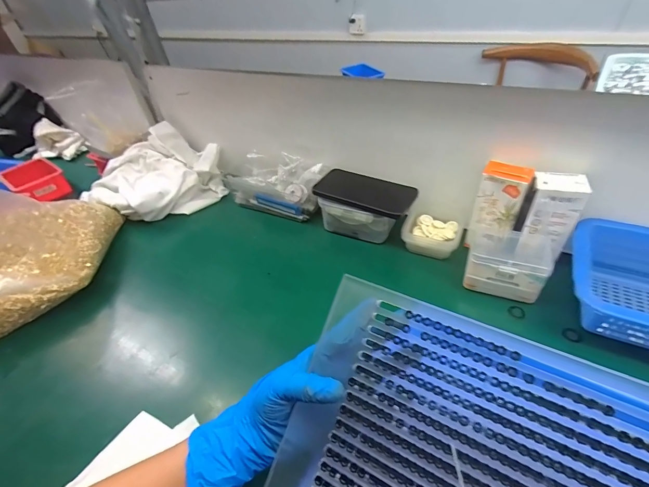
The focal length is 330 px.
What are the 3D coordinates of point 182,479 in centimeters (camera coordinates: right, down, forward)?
(-11.5, 19.1, 26.9)

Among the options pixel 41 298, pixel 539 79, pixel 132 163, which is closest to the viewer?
pixel 41 298

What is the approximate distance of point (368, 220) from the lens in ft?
1.68

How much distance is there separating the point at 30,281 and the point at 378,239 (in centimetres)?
51.3

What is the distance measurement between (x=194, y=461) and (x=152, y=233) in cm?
47.0

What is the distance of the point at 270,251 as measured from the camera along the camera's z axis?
0.65m

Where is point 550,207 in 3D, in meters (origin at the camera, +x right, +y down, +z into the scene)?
(0.280, -0.045, 0.412)

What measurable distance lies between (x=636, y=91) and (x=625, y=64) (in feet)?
0.53

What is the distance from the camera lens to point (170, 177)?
66.6 centimetres

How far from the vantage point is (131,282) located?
568 millimetres

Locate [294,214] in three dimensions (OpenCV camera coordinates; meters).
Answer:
(-0.055, -0.052, 0.597)

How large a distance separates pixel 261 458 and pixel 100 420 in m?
0.23

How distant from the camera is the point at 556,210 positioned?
41.4cm

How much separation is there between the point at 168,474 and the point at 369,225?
1.278 ft

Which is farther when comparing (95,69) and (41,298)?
(95,69)

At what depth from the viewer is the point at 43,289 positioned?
19.14 inches

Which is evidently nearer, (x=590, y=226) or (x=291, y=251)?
(x=590, y=226)

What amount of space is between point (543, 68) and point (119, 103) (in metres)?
1.71

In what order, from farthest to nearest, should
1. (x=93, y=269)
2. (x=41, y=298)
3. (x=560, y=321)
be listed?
(x=93, y=269), (x=41, y=298), (x=560, y=321)

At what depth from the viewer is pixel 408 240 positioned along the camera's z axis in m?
0.51

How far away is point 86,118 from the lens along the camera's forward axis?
694mm

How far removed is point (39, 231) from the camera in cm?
58.9

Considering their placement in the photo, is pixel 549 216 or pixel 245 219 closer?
pixel 549 216
